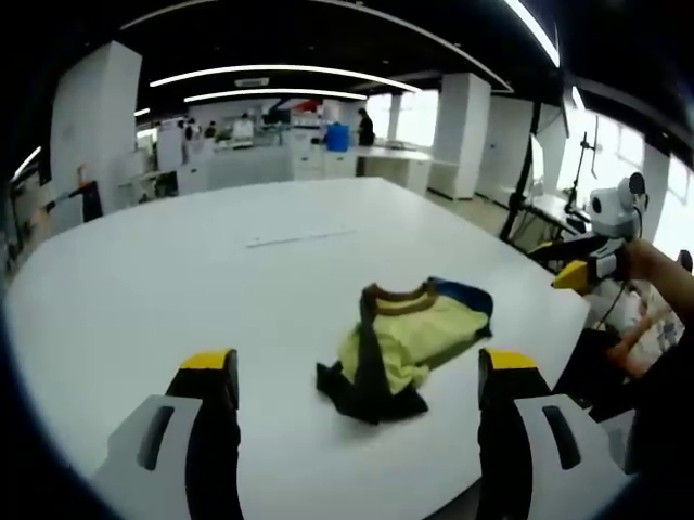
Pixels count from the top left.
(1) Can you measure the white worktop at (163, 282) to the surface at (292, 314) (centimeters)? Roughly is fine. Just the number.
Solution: 30
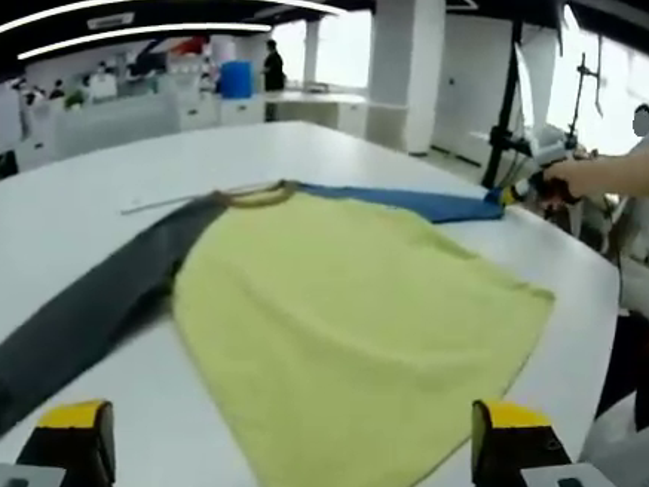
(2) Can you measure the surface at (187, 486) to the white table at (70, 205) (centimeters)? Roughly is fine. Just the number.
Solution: 53
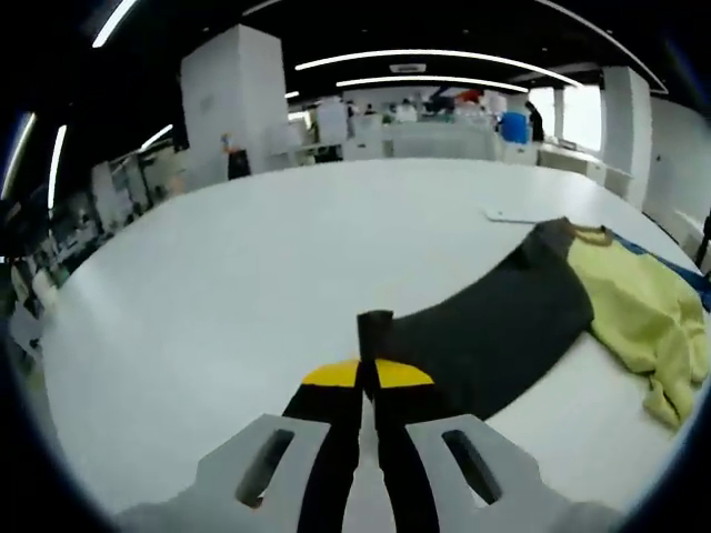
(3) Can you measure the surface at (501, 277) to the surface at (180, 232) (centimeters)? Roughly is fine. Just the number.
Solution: 71
